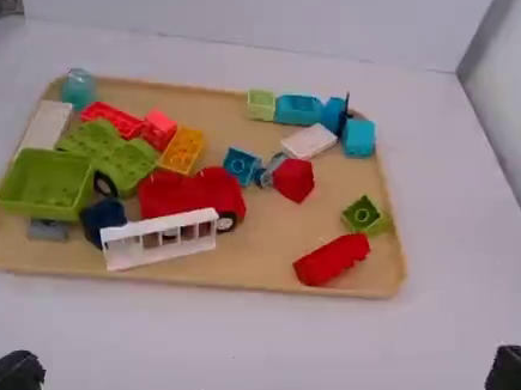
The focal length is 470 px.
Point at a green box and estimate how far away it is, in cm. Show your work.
Position in the image: (46, 184)
Endpoints: (6, 175), (91, 195)
Size in the image = sqrt((91 - 6)^2 + (195 - 175)^2) = 87 px
Actual size ≈ 7.2 cm
Depth = focal length * actual size / size in the image = 470 * 7.2 / 87 = 38.9 cm
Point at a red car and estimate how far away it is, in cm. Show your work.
Position in the image: (165, 192)
Endpoints: (140, 204), (241, 198)
Size in the image = sqrt((241 - 140)^2 + (204 - 198)^2) = 101 px
Actual size ≈ 9.2 cm
Depth = focal length * actual size / size in the image = 470 * 9.2 / 101 = 42.8 cm
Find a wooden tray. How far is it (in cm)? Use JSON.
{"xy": [254, 256], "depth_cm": 43.0}
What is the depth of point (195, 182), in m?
0.44
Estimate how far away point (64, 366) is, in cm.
34.2
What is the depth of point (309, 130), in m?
0.54
